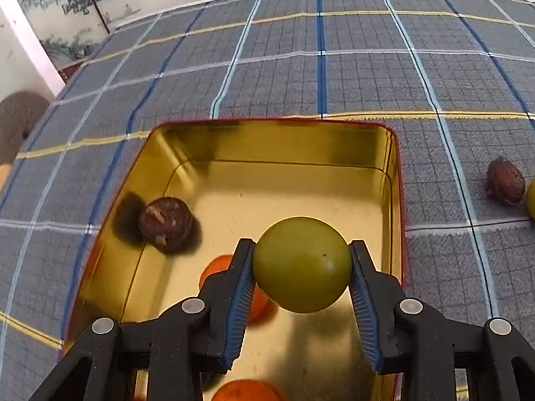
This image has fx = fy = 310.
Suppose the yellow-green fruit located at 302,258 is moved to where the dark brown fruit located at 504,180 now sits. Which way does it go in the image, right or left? Right
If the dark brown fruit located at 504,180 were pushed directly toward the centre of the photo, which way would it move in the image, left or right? Left
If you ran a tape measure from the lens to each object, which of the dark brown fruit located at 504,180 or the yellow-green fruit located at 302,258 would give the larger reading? The dark brown fruit
